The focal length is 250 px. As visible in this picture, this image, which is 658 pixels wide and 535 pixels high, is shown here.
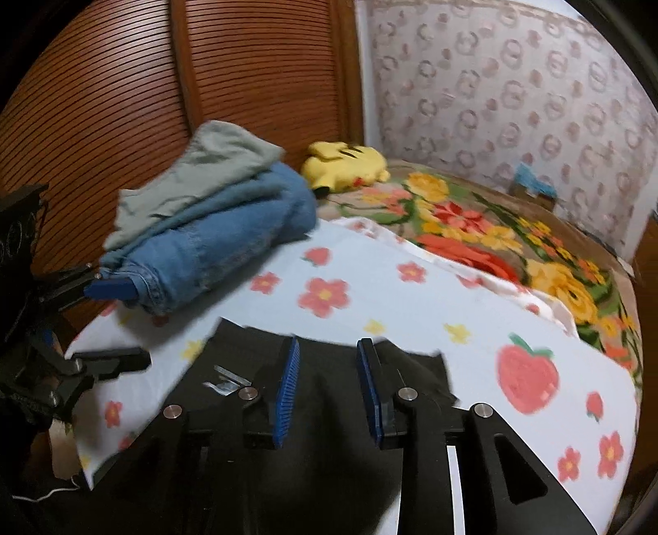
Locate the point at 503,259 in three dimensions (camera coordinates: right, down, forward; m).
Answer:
(0.503, -0.030, 0.630)

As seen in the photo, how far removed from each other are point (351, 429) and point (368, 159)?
97.6 centimetres

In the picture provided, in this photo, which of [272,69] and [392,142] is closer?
[272,69]

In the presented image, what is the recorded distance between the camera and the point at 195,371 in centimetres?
17.7

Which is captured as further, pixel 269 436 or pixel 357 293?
pixel 357 293

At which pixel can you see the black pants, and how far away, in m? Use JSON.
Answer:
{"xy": [329, 433], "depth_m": 0.138}

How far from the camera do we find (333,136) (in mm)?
1024

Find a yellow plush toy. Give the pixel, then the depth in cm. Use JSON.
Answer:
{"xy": [346, 164], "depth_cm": 87.2}

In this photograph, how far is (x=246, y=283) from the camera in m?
0.262

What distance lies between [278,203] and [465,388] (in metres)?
0.248

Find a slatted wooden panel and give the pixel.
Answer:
(123, 102)

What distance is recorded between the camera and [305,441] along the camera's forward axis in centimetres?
13.4

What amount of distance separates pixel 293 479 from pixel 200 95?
2.699 ft

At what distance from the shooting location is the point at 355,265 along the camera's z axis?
273 mm

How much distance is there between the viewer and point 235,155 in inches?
9.12

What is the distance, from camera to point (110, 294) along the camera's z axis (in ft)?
0.482

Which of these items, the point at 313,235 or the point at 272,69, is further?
the point at 272,69

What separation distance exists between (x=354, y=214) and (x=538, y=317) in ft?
2.086

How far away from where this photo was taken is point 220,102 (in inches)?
23.87

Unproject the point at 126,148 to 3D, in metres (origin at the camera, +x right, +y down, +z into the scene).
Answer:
(-0.530, -0.323, 0.471)
